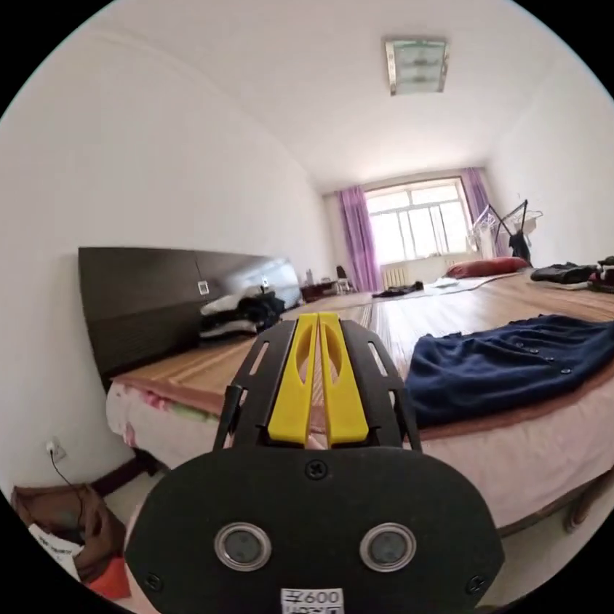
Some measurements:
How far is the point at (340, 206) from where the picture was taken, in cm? 490.4
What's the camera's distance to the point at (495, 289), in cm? 97.5
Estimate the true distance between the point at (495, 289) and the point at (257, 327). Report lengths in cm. 153.9
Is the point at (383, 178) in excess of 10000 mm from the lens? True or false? false
